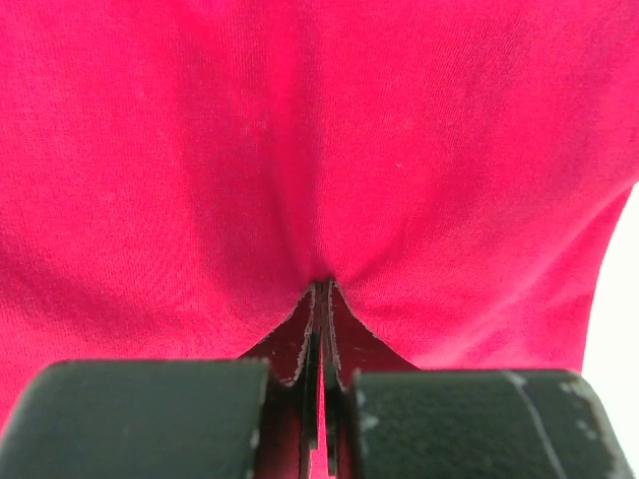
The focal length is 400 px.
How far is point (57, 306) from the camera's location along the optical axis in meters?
0.127

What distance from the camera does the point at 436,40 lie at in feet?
0.380

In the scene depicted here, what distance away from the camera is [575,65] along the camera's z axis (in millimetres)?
121

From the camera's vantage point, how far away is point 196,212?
0.120 metres

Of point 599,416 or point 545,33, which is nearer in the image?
point 599,416

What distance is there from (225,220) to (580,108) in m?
0.120

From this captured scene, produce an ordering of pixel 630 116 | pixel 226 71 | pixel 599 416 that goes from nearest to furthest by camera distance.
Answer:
pixel 599 416 < pixel 226 71 < pixel 630 116

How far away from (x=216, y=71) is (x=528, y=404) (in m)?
0.108

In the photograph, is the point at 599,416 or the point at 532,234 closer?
the point at 599,416

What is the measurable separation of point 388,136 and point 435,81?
0.070 ft

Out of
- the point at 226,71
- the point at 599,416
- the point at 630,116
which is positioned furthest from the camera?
the point at 630,116

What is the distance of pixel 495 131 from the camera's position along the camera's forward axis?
12.7cm

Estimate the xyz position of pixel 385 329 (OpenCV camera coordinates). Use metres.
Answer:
(0.025, 0.035, 0.152)

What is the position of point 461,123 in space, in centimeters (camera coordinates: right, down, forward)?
(4.5, -3.7, 12.5)

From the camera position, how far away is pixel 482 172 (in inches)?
5.18

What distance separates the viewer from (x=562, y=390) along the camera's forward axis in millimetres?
32

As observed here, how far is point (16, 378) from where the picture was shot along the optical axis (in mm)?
138

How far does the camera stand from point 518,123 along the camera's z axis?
0.418ft

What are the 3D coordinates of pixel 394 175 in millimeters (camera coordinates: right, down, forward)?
(24, -21, 127)

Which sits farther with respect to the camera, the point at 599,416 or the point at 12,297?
the point at 12,297

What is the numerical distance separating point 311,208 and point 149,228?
0.049 meters

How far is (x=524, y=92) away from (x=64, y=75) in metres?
0.132

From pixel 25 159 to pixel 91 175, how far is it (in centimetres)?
1.6
